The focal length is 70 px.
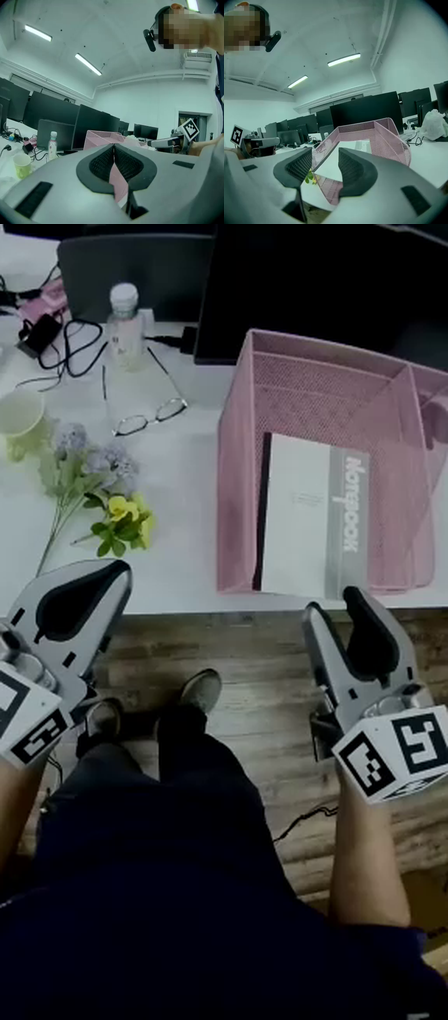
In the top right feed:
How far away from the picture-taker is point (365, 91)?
10.756 ft

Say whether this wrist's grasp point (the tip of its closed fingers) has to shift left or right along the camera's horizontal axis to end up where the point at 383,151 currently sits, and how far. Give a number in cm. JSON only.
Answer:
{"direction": "right", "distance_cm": 18.8}

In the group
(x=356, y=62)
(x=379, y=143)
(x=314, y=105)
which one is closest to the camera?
(x=379, y=143)

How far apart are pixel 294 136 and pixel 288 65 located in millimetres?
2786

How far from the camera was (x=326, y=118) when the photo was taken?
1.030 m

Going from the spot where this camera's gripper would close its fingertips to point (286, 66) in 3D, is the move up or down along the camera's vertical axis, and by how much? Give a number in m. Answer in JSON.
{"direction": "up", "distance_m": 1.941}

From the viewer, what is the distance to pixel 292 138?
0.862 metres

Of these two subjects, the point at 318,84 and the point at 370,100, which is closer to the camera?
the point at 370,100

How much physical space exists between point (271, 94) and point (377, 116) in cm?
436.4

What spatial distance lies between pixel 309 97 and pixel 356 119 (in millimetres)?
3889

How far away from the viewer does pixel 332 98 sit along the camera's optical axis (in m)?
3.473

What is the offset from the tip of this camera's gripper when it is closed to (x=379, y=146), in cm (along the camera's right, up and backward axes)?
(19.2, -7.1, -11.1)

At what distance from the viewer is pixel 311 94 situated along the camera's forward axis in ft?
12.327

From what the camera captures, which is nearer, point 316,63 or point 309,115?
point 309,115

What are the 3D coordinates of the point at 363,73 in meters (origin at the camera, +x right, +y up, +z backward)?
(1.464, 1.947, -3.066)

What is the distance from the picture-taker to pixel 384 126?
0.353m

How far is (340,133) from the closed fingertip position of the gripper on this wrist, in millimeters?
327

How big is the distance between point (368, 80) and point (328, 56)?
7.295ft

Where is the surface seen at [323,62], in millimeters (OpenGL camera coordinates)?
(-480, 2147, -2452)

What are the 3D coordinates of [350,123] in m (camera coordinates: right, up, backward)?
(0.104, -0.084, -0.476)

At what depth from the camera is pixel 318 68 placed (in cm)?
268.0

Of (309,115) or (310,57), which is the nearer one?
(309,115)

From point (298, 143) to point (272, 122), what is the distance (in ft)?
9.432

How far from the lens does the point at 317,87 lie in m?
3.619

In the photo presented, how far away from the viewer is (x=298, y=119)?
1.039m

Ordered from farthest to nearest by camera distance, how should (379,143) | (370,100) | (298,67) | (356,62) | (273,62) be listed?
(356,62)
(298,67)
(273,62)
(370,100)
(379,143)

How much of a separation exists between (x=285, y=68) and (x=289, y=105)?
2.269 m
